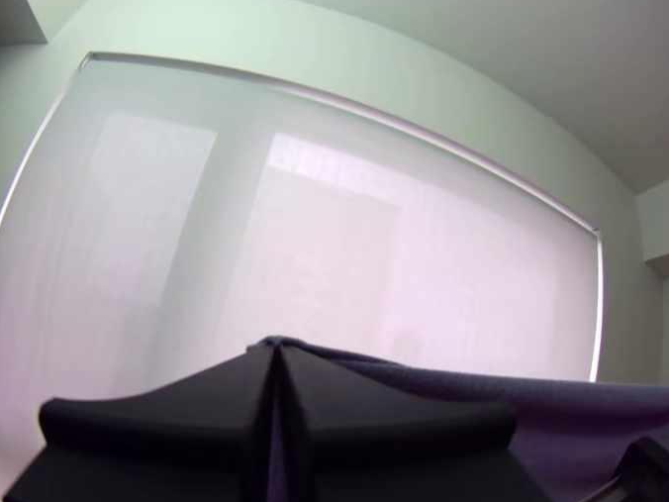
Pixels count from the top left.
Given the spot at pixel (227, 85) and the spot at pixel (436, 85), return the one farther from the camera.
The spot at pixel (436, 85)
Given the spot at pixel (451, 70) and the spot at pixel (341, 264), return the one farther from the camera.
The spot at pixel (451, 70)
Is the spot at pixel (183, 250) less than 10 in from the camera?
No
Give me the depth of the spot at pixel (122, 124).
27.4 in
